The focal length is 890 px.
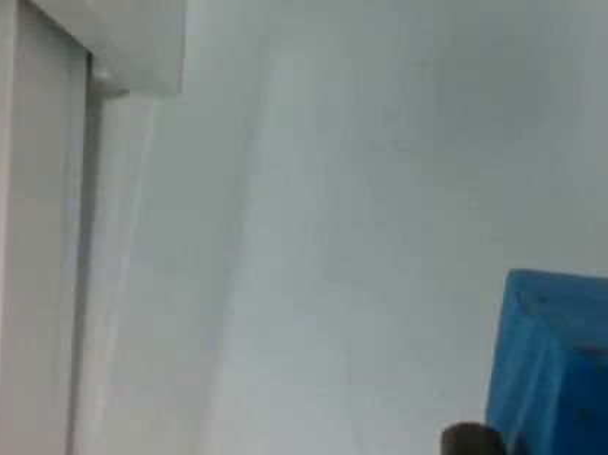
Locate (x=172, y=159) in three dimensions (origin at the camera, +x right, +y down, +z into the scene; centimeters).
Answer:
(-4.9, -2.5, 33.8)

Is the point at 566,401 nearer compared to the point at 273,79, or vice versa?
the point at 566,401

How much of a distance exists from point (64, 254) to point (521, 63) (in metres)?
0.183

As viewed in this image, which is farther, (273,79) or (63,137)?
(273,79)

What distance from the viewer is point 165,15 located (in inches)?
12.29

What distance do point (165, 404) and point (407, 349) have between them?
0.299 feet

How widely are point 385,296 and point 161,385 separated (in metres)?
0.089

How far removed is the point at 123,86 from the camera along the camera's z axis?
335 mm

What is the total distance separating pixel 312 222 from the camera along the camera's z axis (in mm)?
330

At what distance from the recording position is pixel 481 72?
0.328m

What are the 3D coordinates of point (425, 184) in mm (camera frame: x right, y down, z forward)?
(45, -16, 327)

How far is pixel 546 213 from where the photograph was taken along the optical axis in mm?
321

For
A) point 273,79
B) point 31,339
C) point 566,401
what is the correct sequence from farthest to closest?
1. point 273,79
2. point 31,339
3. point 566,401

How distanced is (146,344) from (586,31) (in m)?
0.200

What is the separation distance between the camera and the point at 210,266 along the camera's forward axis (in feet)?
1.092

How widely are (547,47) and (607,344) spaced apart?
247mm

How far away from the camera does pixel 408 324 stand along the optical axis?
1.058 ft

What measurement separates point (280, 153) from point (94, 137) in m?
0.071

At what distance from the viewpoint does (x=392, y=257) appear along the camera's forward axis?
0.325 metres

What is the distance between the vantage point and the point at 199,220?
33.5 centimetres

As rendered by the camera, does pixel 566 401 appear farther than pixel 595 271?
No

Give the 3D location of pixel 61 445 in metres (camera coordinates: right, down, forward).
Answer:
(-0.088, 0.080, 0.332)

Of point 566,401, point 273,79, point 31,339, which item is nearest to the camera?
point 566,401
